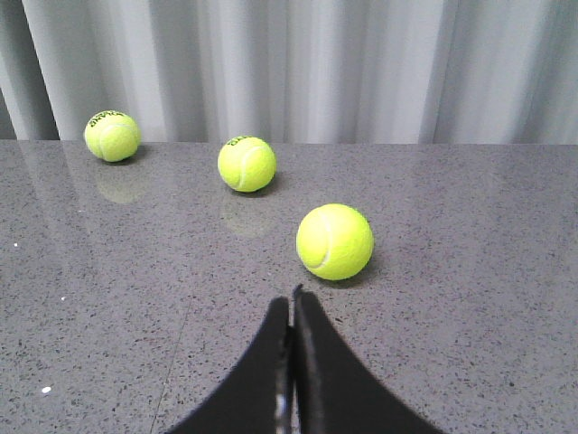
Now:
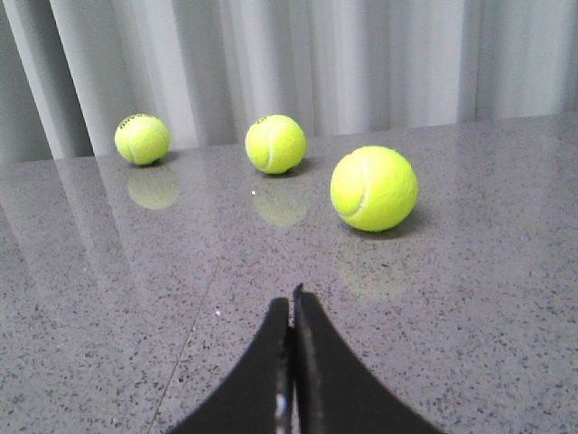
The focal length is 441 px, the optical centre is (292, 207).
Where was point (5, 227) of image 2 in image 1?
out of view
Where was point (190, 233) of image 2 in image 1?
[162, 262]
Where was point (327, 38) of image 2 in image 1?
[304, 51]
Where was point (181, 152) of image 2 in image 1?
[151, 147]
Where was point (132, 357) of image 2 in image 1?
[114, 408]
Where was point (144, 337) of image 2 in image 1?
[124, 386]
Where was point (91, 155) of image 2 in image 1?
[57, 138]
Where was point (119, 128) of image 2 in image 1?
[89, 126]
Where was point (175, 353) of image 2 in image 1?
[153, 406]
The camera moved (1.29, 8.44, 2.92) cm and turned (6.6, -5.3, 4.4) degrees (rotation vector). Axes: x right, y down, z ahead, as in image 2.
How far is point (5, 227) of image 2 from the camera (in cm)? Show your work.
Match in image 1: out of view, so can't triangulate
Depth by eye ≈ 46.0 cm
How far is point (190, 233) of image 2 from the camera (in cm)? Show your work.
Match in image 1: (162, 262)
Lens distortion: small
With the camera's turn undone = (162, 262) rotated by (-6.6, 5.3, -4.4) degrees = (209, 321)
Parallax in y = 321 - 233 = 88 px
Pixels from centre = 321 - 207 = 114 px
Depth = (focal length · move down - pixels from centre · move ahead) / parallax = (441 · 8.44 - 114 · 2.92) / 88 = (3722.04 - 332.88) / 88 = 3389.16 / 88 = 38.5 cm
